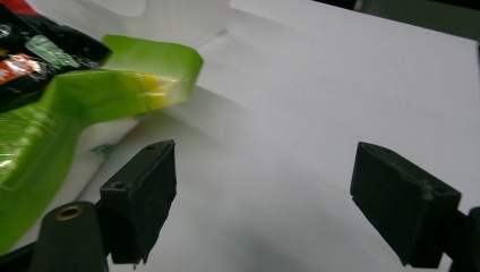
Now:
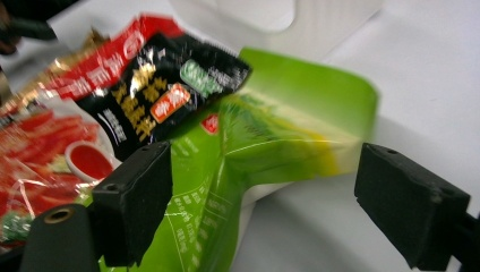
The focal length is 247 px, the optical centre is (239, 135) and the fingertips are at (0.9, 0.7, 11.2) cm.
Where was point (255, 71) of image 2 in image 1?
[115, 54]
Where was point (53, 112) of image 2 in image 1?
out of view
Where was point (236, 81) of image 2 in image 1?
[93, 59]
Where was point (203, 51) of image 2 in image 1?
[59, 31]
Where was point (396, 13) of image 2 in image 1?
[236, 34]
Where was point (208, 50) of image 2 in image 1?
[65, 31]
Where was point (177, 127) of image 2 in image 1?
[17, 96]
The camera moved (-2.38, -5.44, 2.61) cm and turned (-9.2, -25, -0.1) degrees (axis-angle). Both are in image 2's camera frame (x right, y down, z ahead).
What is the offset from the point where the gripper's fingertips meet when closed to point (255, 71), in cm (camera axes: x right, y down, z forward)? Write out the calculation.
Match in image 1: (115, 54)
Lens distortion: small
Without the rotation = (115, 54) rotated by (9.2, 25, 0.1) degrees = (228, 19)
Disparity in y = 19 - 71 = -52 px
Pixels from centre = 19 - 135 = -116 px
Depth = (focal length * move down - pixels from centre * move ahead) / disparity = (247 * (-5.44) - (-116) * 2.61) / (-52) = (-1343.68 - (-302.76)) / (-52) = -1040.92 / (-52) = 20.0 cm
Right of the camera = (x - centre x) * depth / focal length = (255 - 239) * 20.0 / 247 = 1.3 cm
Down from the camera = (y - centre y) * depth / focal length = (71 - 135) * 20.0 / 247 = -5.2 cm
From the fingertips = (right, down, depth) - fingertips = (1.3, -5.2, 20.0) - (0.9, 0.7, 11.2) = (0.4, -5.9, 8.8) cm
Between the fingers? no
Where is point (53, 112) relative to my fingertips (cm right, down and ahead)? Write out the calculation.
Match in image 1: out of view, so can't triangulate
Depth: about 21.8 cm
Right of the camera: about -16.6 cm
Down from the camera: about -2.1 cm
From the fingertips = (right, down, depth) - fingertips = (-16.6, -2.1, 21.8) - (0.9, 0.7, 11.2) = (-17.5, -2.8, 10.6) cm
Between the fingers? no
